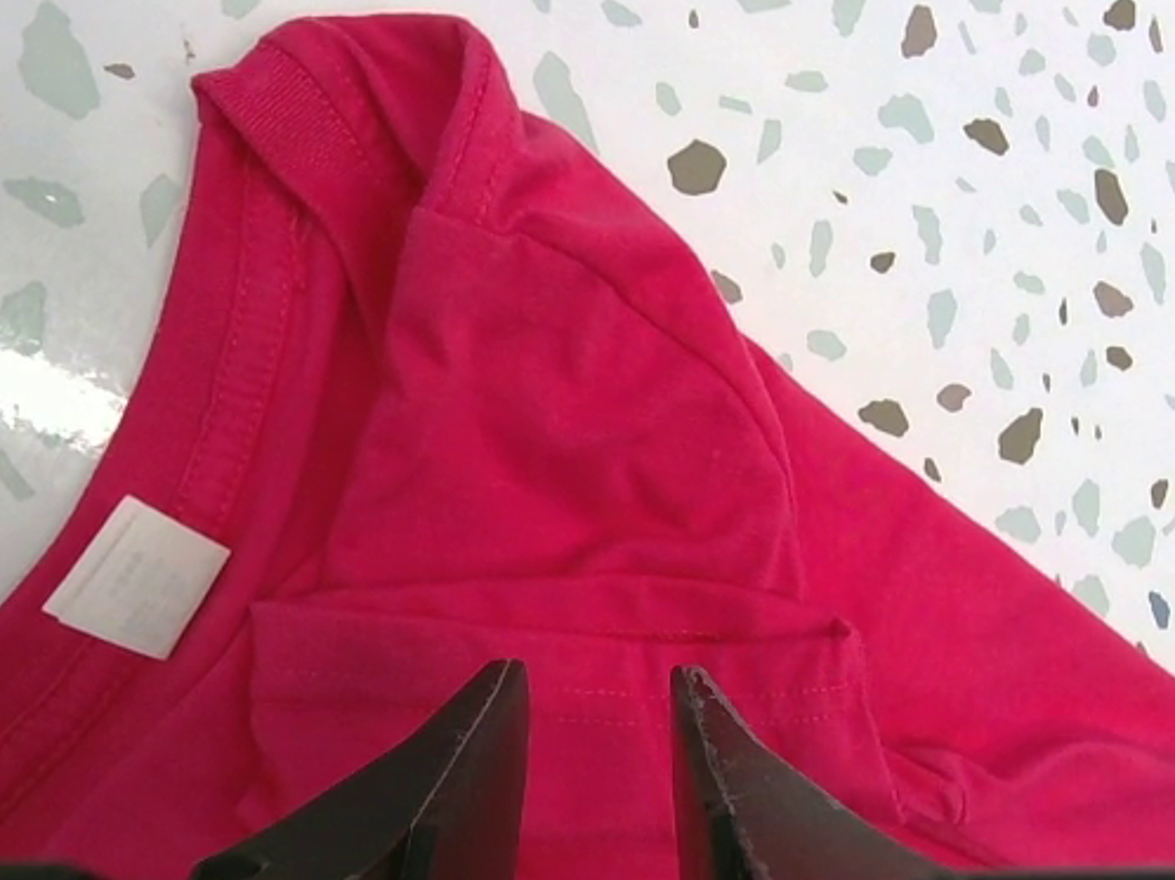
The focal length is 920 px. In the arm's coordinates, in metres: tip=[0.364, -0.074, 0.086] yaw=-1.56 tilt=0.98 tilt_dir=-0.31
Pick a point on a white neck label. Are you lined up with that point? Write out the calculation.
White neck label: pixel (138, 579)
Spot straight below the gripper: (467, 657)
Error right in the image ~ -0.069 m
Error up in the image ~ 0.017 m
Image right, in the arm's axes = (cos(yaw), sin(yaw)) = (cos(-1.56), sin(-1.56)) = (0.011, -1.000)
Image up, in the arm's axes = (-sin(yaw), cos(yaw)) = (1.000, 0.011)
Move = error right * image right + error up * image up = -0.069 * (0.011, -1.000) + 0.017 * (1.000, 0.011) = (0.016, 0.069) m
New position = tip + move = (0.364, -0.074) + (0.016, 0.069) = (0.380, -0.005) m
Length of the move = sqrt(0.016**2 + 0.069**2) = 0.071 m
Lined up (within 0.02 m)? 0.071 >= 0.02, so no
